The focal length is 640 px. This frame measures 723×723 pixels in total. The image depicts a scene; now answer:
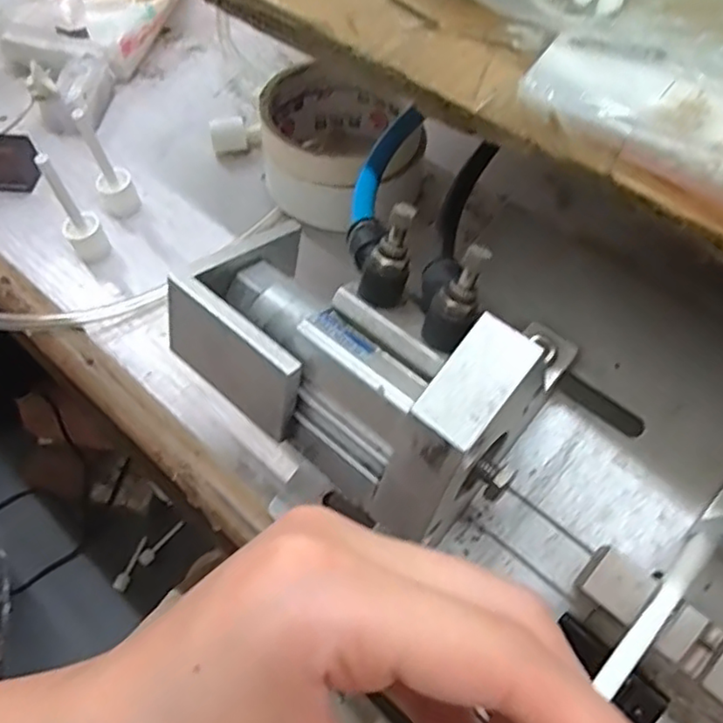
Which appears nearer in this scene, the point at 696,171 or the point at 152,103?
the point at 696,171

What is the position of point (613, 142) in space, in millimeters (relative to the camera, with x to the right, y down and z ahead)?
(65, -56, 166)

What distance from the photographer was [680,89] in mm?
164

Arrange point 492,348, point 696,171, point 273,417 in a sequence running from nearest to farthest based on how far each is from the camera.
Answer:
point 696,171 → point 492,348 → point 273,417

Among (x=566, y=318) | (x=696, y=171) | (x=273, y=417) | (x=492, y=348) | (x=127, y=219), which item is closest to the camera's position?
(x=696, y=171)

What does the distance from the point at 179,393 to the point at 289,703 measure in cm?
21.1

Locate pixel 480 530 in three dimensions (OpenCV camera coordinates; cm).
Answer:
(4.3, 6.1, 23.4)

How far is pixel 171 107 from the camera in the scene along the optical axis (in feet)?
1.374

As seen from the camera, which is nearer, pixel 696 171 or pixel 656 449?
pixel 696 171

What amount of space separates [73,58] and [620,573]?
16.48 inches

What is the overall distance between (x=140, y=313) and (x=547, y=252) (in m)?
0.204

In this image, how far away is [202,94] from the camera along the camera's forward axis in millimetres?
421

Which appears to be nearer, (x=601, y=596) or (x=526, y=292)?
(x=601, y=596)

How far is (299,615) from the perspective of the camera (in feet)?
0.367

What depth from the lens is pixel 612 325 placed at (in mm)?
244

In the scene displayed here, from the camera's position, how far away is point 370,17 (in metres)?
0.218

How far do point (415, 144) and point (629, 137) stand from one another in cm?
18.8

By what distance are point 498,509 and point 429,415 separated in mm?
74

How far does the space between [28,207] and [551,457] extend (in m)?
0.325

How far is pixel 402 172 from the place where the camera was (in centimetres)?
33.0

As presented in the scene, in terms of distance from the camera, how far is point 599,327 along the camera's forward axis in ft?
0.804

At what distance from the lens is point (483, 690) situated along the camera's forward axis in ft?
0.372

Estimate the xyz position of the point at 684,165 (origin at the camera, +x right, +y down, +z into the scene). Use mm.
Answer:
(78, -47, 156)
